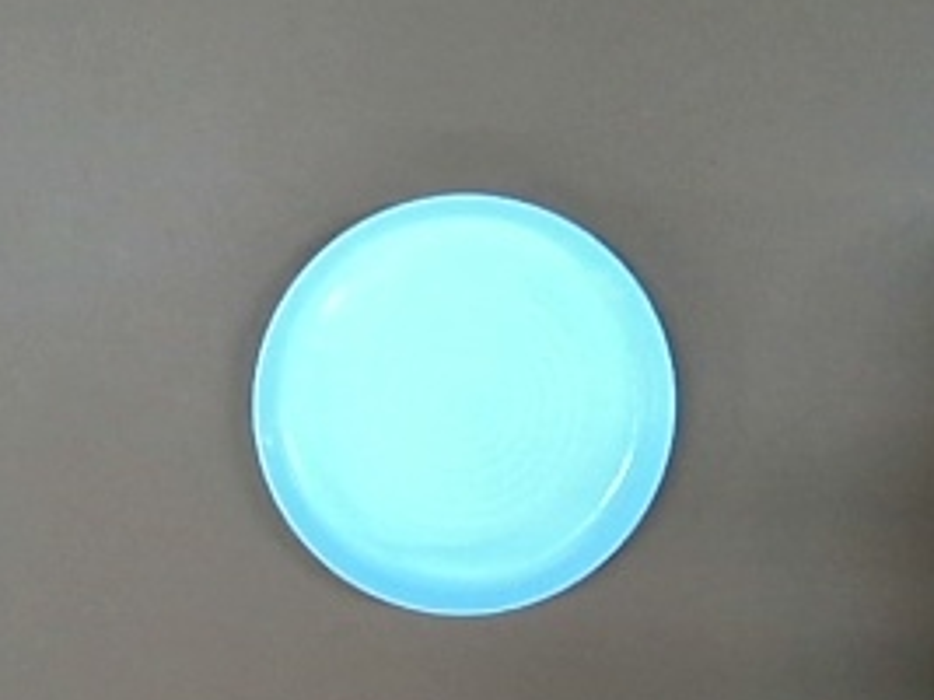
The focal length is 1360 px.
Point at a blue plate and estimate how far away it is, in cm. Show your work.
Position in the image: (463, 397)
Opposite edges: (315, 553), (612, 256)
Span in pixels = sqrt((612 - 315)^2 + (553 - 256)^2) = 420 px
Physical span ≈ 18.5 cm
Depth = focal length * physical span / span in pixels = 1360 * 18.5 / 420 = 59.9 cm
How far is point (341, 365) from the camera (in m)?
0.606
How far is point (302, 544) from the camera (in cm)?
62.5
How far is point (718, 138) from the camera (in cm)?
59.5
